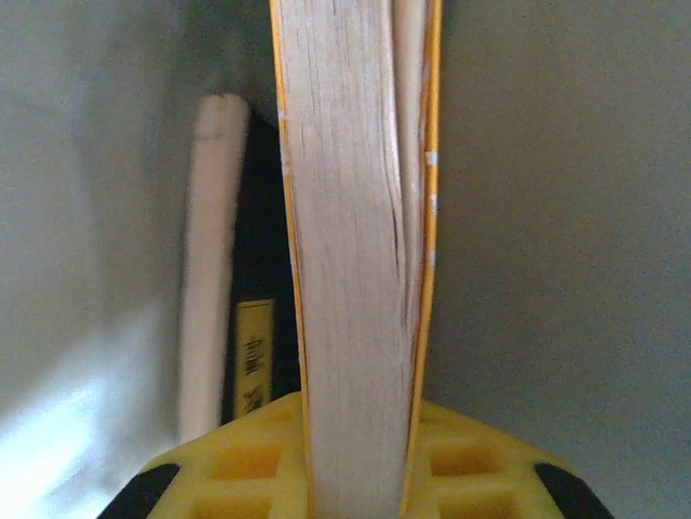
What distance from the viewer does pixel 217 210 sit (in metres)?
0.14

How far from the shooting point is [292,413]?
0.263 feet

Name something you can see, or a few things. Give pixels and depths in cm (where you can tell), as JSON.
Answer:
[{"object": "yellow label", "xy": [254, 362]}, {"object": "yellow-covered paperback book", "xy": [351, 238], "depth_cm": 5.4}]

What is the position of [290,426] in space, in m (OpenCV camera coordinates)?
(-0.009, 0.029, 0.075)

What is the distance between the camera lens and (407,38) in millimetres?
51

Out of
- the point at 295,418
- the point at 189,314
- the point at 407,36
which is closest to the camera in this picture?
the point at 407,36

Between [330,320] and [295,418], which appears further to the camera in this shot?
[295,418]

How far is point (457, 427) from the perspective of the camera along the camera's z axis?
0.07m

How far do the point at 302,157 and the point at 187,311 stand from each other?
0.10m

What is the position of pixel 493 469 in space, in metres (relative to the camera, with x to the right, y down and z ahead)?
(0.022, 0.031, 0.063)

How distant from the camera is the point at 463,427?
75 mm

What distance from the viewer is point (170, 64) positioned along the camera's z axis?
131 millimetres

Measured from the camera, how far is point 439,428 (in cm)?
7.4

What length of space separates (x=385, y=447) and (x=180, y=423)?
0.10m

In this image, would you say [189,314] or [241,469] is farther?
[189,314]

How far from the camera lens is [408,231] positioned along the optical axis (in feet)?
0.18

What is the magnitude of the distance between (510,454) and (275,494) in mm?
36

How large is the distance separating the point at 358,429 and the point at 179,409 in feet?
0.31
